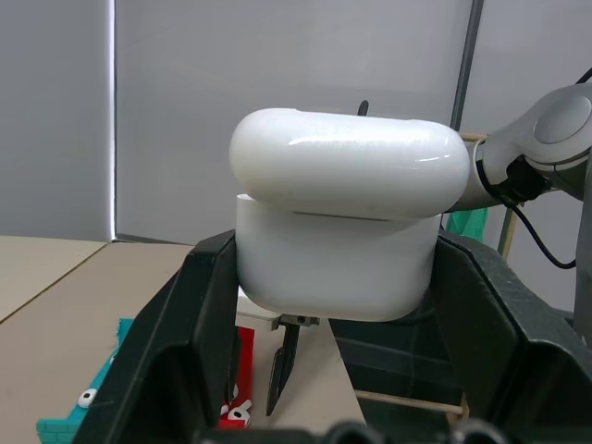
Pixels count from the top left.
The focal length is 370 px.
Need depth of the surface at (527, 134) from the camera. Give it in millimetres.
303 mm
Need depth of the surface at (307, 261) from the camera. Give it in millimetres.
89 mm
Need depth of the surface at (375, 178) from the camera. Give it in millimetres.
74 mm
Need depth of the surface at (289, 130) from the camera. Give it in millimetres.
74 mm
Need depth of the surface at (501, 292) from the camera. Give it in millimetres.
66 mm
